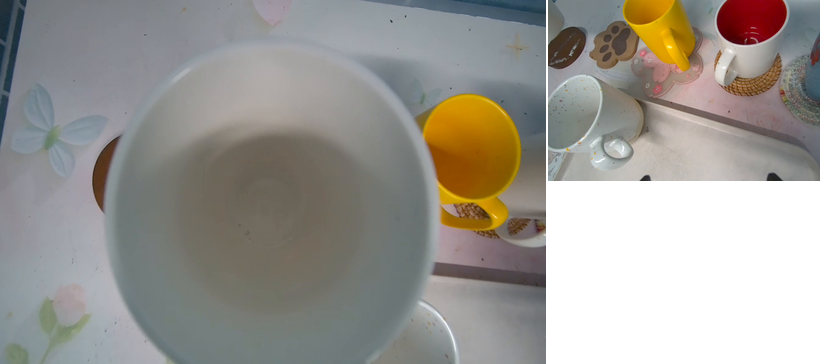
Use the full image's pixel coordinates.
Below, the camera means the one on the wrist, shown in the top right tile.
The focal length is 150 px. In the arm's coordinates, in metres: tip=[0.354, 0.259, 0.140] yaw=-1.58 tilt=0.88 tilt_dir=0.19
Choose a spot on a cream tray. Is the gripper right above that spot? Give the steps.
Cream tray: at (698, 165)
Spot straight below the gripper: (726, 171)
Gap right in the picture ≈ -0.041 m
Gap up in the picture ≈ 0.007 m
Picture right, in the arm's axes = (cos(yaw), sin(yaw)) = (cos(-1.58), sin(-1.58)) = (-0.009, -1.000)
Picture up, in the arm's axes = (-sin(yaw), cos(yaw)) = (1.000, -0.009)
Move = gap right × picture right + gap up × picture up = -0.041 × (-0.009, -1.000) + 0.007 × (1.000, -0.009) = (0.007, 0.041) m
Target = tip + move = (0.354, 0.259) + (0.007, 0.041) = (0.361, 0.300) m
Length of the move = √(0.007² + 0.041²) = 0.042 m
Lined up (within 0.02 m)? 0.042 ≥ 0.02, so no
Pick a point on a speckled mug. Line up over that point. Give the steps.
Speckled mug: at (590, 114)
Spot straight below the gripper: (726, 171)
Gap right in the picture ≈ -0.213 m
Gap up in the picture ≈ 0.074 m
Picture right, in the arm's axes = (cos(yaw), sin(yaw)) = (cos(-1.58), sin(-1.58)) = (-0.009, -1.000)
Picture up, in the arm's axes = (-sin(yaw), cos(yaw)) = (1.000, -0.009)
Move = gap right × picture right + gap up × picture up = -0.213 × (-0.009, -1.000) + 0.074 × (1.000, -0.009) = (0.076, 0.212) m
Target = tip + move = (0.354, 0.259) + (0.076, 0.212) = (0.430, 0.471) m
Length of the move = √(0.076² + 0.212²) = 0.225 m
Lined up before the move (within 0.02 m)? 0.225 ≥ 0.02, so no
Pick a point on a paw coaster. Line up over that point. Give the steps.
Paw coaster: at (614, 44)
Spot straight below the gripper: (726, 171)
Gap right in the picture ≈ -0.246 m
Gap up in the picture ≈ 0.241 m
Picture right, in the arm's axes = (cos(yaw), sin(yaw)) = (cos(-1.58), sin(-1.58)) = (-0.009, -1.000)
Picture up, in the arm's axes = (-sin(yaw), cos(yaw)) = (1.000, -0.009)
Move = gap right × picture right + gap up × picture up = -0.246 × (-0.009, -1.000) + 0.241 × (1.000, -0.009) = (0.243, 0.244) m
Target = tip + move = (0.354, 0.259) + (0.243, 0.244) = (0.597, 0.503) m
Length of the move = √(0.243² + 0.244²) = 0.344 m
Lined up before the move (within 0.02 m)? 0.344 ≥ 0.02, so no
